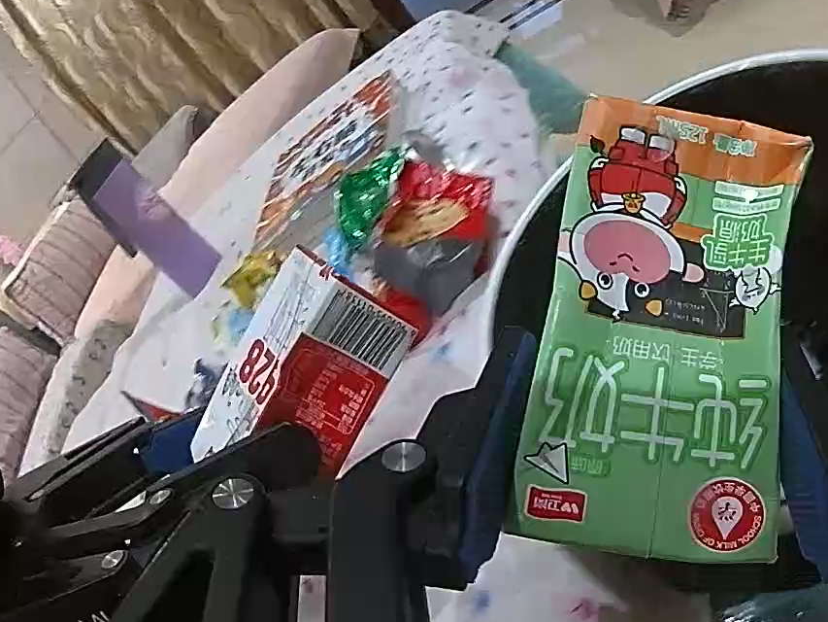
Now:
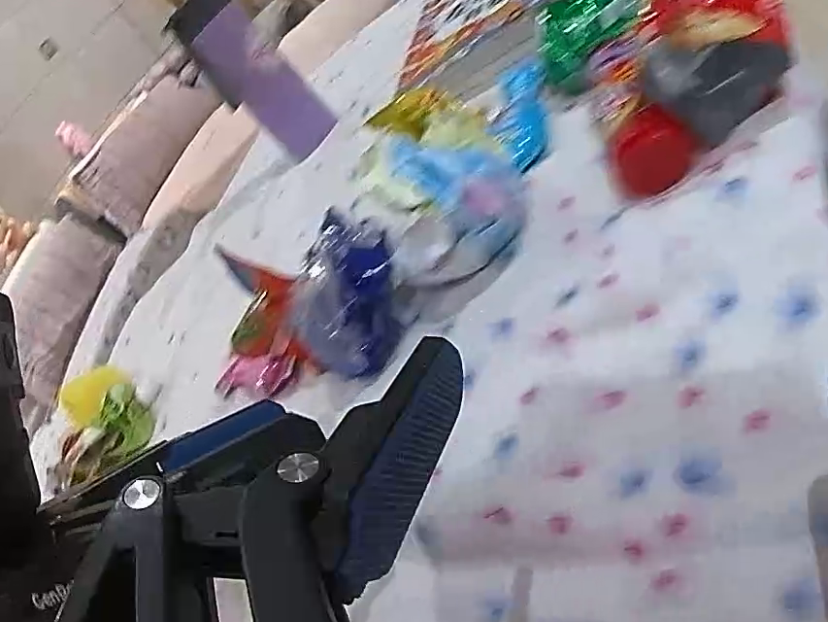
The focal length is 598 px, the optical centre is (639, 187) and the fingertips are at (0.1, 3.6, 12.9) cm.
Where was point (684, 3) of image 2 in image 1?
[420, 193]
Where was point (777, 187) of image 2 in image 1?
[466, 355]
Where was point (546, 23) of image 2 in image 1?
[342, 198]
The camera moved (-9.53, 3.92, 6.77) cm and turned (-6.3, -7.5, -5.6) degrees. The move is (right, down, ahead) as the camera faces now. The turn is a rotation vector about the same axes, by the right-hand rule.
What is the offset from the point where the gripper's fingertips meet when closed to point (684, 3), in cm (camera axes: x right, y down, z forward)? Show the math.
In image 1: (420, 193)
Lens distortion: too large to triangulate
Depth ≈ 23.1 cm
Right of the camera ≈ 1.8 cm
Down from the camera ≈ -7.4 cm
From the fingertips = (right, down, depth) - fingertips = (1.8, -7.4, 23.1) - (0.1, 3.6, 12.9) = (1.7, -11.0, 10.2) cm
If I closed now, would that point be between the fingertips? no
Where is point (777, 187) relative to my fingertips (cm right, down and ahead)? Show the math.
In image 1: (466, 355)
Lens distortion: small
Without the rotation = (466, 355) rotated by (6.3, 7.5, 5.6) degrees = (540, 269)
Shift in x = 540 - 777 = -237 px
Pixels from centre = 540 - 639 = -99 px
Depth = (focal length × move right - pixels from centre × move ahead) / shift = (598 × (-9.53) - (-99) × 6.77) / (-237) = (-5698.94 - (-670.23)) / (-237) = -5028.71 / (-237) = 21.2 cm
Right of the camera = (x - centre x) × depth / focal length = (777 - 639) × 21.2 / 598 = 4.9 cm
Down from the camera = (y - centre y) × depth / focal length = (187 - 187) × 21.2 / 598 = 0.0 cm
From the fingertips = (right, down, depth) - fingertips = (4.9, 0.0, 21.2) - (0.1, 3.6, 12.9) = (4.8, -3.6, 8.3) cm
If I closed now, would that point be between the fingertips? no
